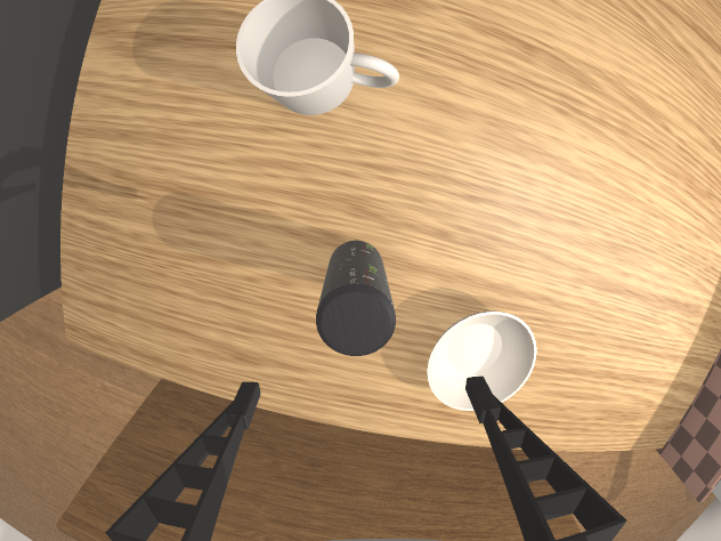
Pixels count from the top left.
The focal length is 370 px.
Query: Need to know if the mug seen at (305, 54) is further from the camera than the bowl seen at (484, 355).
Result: nope
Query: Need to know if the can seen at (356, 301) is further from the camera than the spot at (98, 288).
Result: nope
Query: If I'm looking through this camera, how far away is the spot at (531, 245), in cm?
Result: The depth is 36.0 cm.
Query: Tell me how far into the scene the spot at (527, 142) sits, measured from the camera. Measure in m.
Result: About 0.328 m from the camera.
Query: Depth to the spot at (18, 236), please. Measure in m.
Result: Estimated at 0.388 m.
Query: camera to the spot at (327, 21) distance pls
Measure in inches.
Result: It's 9.5 in away.
